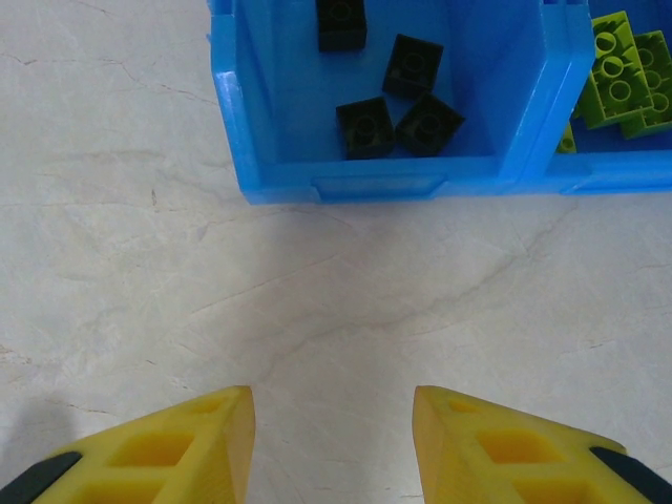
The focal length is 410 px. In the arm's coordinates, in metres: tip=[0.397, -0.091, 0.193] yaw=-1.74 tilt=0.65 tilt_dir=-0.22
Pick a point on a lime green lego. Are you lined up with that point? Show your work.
Lime green lego: pixel (616, 95)
Spot straight below the gripper: (322, 362)
Offset right in the picture ≈ 0.186 m
Offset up in the picture ≈ 0.163 m
Picture right, in the arm's axes = (cos(yaw), sin(yaw)) = (cos(-1.74), sin(-1.74)) = (-0.168, -0.986)
Picture up, in the arm's axes = (-sin(yaw), cos(yaw)) = (0.986, -0.168)
Move = offset right × picture right + offset up × picture up = 0.186 × (-0.168, -0.986) + 0.163 × (0.986, -0.168) = (0.129, -0.211) m
Target = tip + move = (0.397, -0.091) + (0.129, -0.211) = (0.526, -0.302) m
Length of the move = √(0.129² + (-0.211)²) = 0.247 m
Lined up (within 0.02 m)? 0.247 ≥ 0.02, so no
